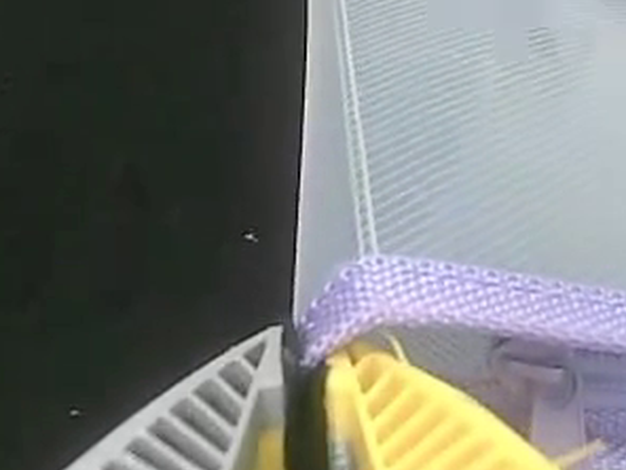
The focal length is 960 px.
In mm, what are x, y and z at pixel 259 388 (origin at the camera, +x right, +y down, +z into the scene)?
(-6, 18, 115)

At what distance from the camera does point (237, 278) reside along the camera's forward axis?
0.799 feet

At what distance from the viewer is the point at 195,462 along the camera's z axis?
4.05 inches

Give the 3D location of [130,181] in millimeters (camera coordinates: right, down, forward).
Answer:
(-45, -14, 244)

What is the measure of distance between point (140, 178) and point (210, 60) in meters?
0.040

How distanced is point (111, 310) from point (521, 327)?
0.127 meters

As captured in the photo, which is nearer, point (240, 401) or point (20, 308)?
point (240, 401)

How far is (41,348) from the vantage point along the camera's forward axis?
22.6 centimetres

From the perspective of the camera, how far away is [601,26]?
0.254m

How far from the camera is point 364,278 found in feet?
0.434

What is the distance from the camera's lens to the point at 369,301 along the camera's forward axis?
0.130 m

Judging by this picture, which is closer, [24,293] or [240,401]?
[240,401]

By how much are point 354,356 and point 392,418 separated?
0.062 ft

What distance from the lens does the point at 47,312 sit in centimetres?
22.9

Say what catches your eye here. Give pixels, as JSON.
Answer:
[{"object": "lilac mesh pouch", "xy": [597, 134]}]

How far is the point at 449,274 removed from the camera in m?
0.133

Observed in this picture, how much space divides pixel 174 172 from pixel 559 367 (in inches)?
5.21
